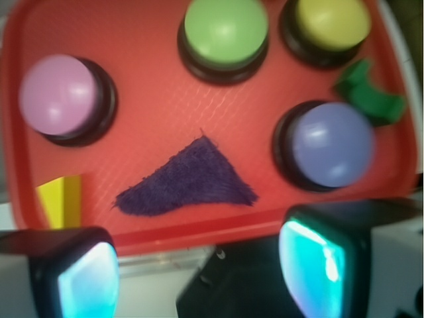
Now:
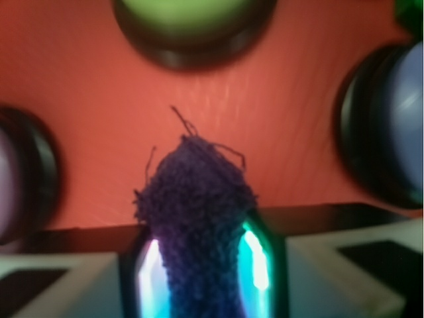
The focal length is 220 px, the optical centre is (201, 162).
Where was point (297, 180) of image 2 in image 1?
[246, 157]
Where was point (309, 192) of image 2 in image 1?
[250, 166]
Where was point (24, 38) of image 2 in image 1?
[112, 24]
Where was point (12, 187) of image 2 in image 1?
[94, 112]
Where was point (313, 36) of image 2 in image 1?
[278, 84]
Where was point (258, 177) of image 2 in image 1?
[226, 150]
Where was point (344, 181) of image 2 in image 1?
[270, 166]
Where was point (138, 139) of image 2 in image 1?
[167, 110]
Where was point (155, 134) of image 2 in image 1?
[178, 110]
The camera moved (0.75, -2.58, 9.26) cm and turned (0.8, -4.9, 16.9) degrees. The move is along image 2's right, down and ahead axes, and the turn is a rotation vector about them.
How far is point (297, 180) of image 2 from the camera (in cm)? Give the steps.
Same point in image 1: (246, 157)
Lens distortion: small
Without the rotation = (246, 157) rotated by (-0.8, 4.9, -16.9) degrees = (263, 144)
Disparity in y = 144 − 180 = -36 px
Pixels from centre = 144 − 162 = -18 px
Depth = (focal length × move down − pixels from centre × move ahead) ÷ disparity = (220 × (-2.58) − (-18) × 9.26) ÷ (-36) = (-567.6 − (-166.68)) ÷ (-36) = -400.92 ÷ (-36) = 11.1 cm
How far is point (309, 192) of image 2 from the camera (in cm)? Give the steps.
Same point in image 1: (250, 166)
Lens distortion: small
Without the rotation = (250, 166) rotated by (-0.8, 4.9, -16.9) degrees = (269, 152)
Disparity in x = 269 − 309 = -40 px
Pixels from centre = 269 − 201 = 68 px
Depth = (focal length × move right − pixels from centre × move ahead) ÷ disparity = (220 × 0.75 − 68 × 9.26) ÷ (-40) = (165 − 629.68) ÷ (-40) = -464.68 ÷ (-40) = 11.6 cm
